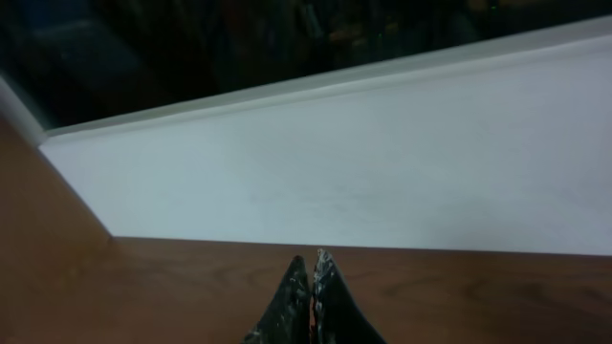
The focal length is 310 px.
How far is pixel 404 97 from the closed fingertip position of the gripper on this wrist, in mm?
433

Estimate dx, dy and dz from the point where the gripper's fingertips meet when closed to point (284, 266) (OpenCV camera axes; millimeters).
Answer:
(-42, 182, 609)

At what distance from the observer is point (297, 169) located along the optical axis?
2.002 ft

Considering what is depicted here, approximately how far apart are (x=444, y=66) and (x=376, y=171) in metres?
0.205

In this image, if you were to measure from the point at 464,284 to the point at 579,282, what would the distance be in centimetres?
16.9

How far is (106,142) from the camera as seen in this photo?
74.7cm

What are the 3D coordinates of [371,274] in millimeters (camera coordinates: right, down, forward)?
(137, 209, 621)

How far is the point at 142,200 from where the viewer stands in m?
0.838

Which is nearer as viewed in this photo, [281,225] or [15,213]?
[281,225]

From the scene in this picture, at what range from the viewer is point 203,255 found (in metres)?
0.816

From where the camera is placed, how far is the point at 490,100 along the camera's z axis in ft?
1.437

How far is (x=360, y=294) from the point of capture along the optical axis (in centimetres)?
59.0

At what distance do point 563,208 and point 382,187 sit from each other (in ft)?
0.944

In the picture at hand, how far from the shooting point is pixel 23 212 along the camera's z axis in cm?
83.0

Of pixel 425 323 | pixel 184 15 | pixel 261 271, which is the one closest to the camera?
pixel 425 323

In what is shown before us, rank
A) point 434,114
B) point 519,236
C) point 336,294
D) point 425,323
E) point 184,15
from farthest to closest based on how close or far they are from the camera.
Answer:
point 184,15 > point 519,236 > point 425,323 > point 434,114 > point 336,294

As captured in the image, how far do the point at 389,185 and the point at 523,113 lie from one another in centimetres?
23.1

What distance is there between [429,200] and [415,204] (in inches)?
1.08

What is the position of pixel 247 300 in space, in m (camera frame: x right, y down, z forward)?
(-0.119, 0.275, 0.654)

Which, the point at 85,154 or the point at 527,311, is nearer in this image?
the point at 527,311

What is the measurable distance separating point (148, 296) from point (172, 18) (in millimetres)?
688

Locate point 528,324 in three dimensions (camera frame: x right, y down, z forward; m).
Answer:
(0.342, 0.234, 0.466)

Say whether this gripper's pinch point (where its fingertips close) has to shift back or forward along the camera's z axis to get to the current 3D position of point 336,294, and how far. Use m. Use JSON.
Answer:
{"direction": "back", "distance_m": 0.027}

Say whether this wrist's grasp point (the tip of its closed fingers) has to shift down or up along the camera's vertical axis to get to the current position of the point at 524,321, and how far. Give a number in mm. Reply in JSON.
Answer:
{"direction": "down", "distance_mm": 197}

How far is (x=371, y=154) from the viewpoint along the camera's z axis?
542 millimetres

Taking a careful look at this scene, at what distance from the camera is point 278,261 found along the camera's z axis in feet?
2.373

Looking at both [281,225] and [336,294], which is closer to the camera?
[336,294]
